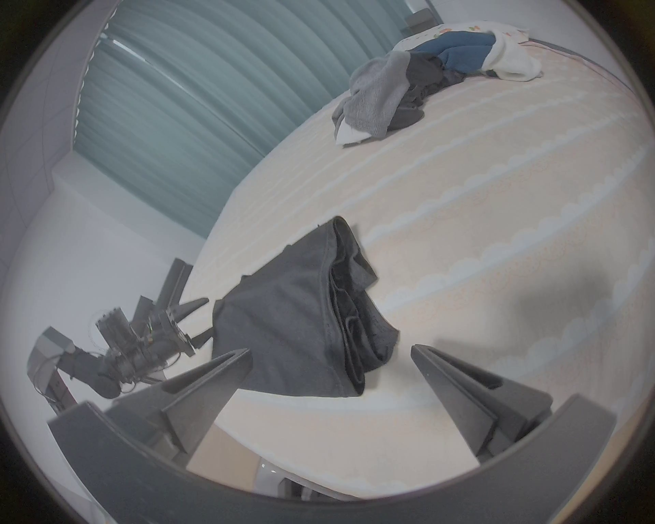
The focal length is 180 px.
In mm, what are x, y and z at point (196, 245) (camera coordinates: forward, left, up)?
(2195, 1887, 235)

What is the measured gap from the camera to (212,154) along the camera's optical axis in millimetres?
1371

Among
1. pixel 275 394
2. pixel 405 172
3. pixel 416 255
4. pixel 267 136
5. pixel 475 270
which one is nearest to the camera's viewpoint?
pixel 475 270

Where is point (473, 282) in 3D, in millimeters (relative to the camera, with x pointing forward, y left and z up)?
(106, -106, -15)

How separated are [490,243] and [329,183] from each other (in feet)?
0.861

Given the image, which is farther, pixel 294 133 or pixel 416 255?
pixel 294 133

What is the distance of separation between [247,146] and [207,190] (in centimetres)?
75.4

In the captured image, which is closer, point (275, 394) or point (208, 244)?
point (275, 394)

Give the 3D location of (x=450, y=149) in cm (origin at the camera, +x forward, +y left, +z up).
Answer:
(16.6, -15.0, 13.7)

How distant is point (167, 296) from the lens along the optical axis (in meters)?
1.718

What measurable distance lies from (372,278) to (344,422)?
127 mm

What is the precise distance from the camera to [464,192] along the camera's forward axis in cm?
13.7

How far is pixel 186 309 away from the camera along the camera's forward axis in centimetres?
24.3

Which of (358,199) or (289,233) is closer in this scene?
(358,199)

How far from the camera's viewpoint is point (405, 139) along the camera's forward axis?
0.753 feet

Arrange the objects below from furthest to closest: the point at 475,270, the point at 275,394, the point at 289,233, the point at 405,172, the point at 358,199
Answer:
the point at 289,233
the point at 358,199
the point at 405,172
the point at 275,394
the point at 475,270

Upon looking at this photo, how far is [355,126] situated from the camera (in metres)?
0.270

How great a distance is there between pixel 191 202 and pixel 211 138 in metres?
0.917

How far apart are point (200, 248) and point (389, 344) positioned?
2851 mm

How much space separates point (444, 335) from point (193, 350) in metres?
0.384

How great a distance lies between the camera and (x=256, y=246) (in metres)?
0.379

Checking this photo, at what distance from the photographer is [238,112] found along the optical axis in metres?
1.095

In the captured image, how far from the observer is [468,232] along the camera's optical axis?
122 mm
